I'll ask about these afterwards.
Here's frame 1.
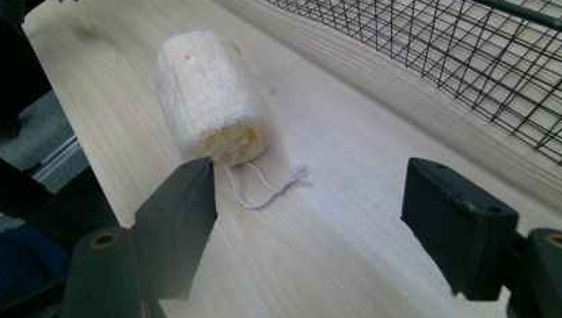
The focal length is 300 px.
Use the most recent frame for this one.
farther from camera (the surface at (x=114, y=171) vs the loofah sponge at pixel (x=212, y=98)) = surface at (x=114, y=171)
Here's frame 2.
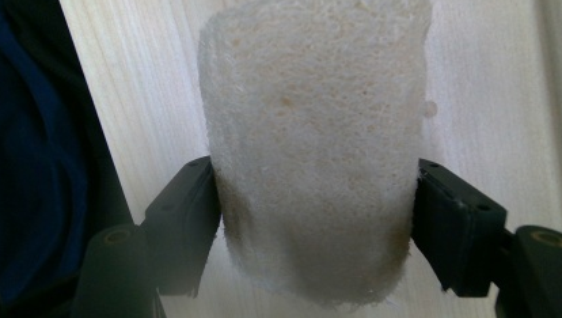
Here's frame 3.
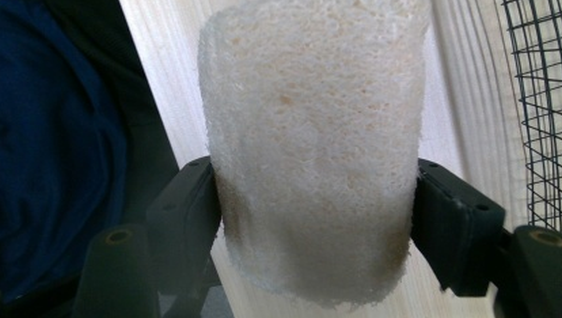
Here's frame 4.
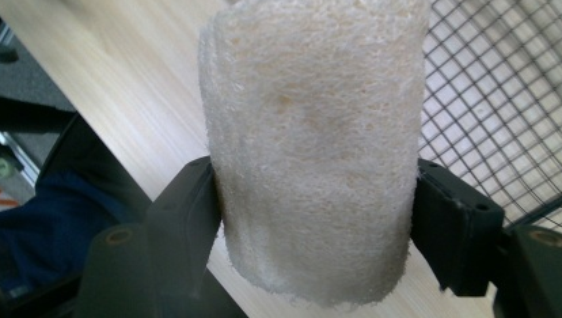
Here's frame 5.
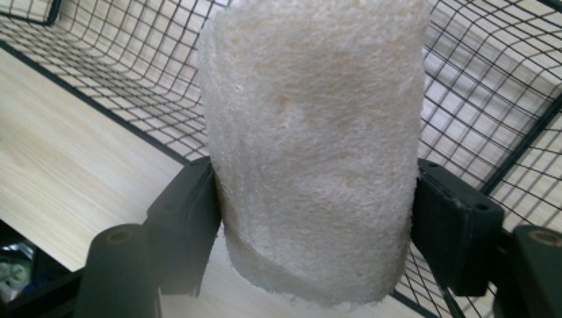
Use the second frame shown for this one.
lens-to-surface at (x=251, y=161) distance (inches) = 3
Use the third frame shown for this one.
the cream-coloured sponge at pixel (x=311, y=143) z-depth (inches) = 3
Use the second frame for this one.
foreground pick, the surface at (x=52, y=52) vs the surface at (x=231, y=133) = surface at (x=231, y=133)
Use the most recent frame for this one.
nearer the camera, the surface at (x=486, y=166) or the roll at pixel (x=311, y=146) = roll at pixel (x=311, y=146)
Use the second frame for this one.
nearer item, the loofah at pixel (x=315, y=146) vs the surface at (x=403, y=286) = loofah at pixel (x=315, y=146)
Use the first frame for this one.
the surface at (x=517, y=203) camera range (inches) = 6
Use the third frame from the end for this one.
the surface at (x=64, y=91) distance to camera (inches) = 11
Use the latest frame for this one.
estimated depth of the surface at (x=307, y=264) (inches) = 3
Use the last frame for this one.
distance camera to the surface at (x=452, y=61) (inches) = 8
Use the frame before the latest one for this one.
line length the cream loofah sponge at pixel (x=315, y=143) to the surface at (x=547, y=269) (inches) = 2
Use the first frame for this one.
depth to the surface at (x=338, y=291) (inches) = 6
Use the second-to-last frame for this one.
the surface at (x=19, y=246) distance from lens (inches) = 14
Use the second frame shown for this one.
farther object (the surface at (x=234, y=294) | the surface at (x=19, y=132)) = surface at (x=19, y=132)
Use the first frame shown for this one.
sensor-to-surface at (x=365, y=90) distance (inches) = 8
